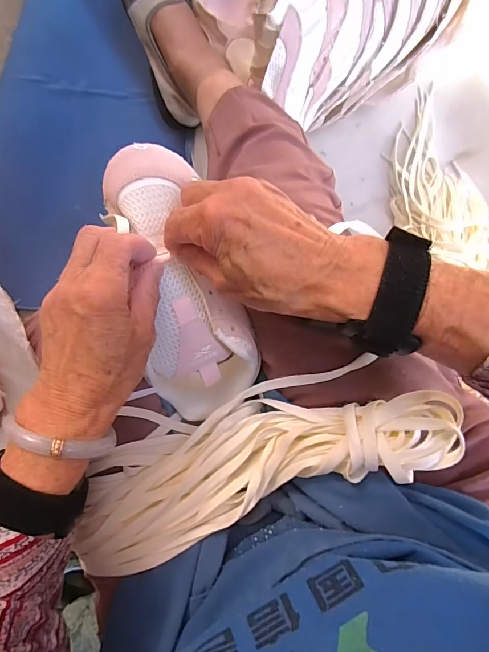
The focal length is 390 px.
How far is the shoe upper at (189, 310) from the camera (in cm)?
30.9
